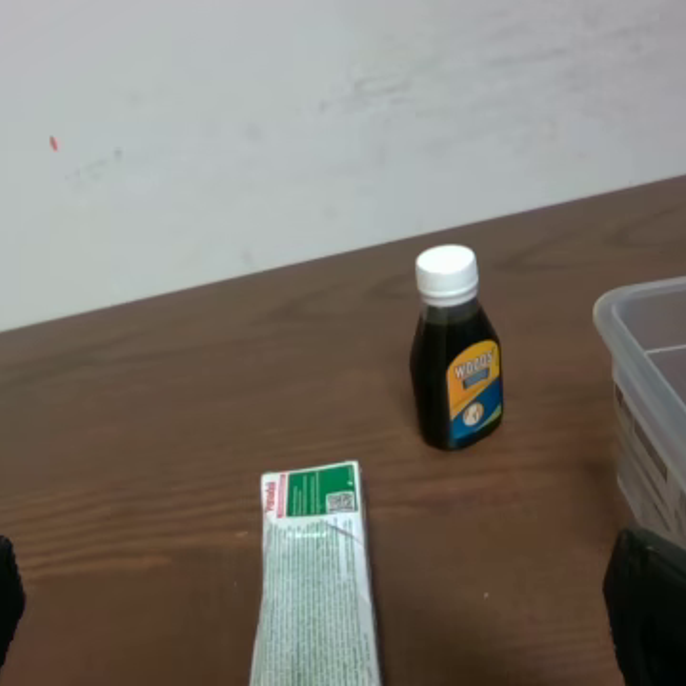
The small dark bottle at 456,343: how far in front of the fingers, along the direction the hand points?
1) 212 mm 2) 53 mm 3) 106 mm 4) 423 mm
1

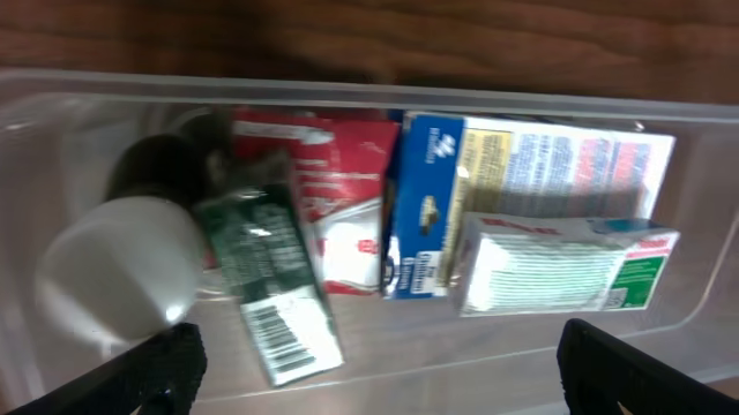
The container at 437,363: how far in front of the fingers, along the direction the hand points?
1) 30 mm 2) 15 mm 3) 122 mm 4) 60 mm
3

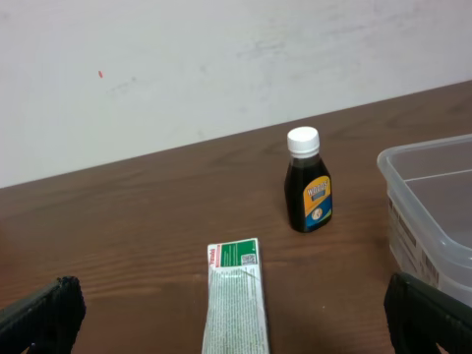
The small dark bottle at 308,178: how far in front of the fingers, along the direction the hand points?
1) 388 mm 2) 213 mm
2

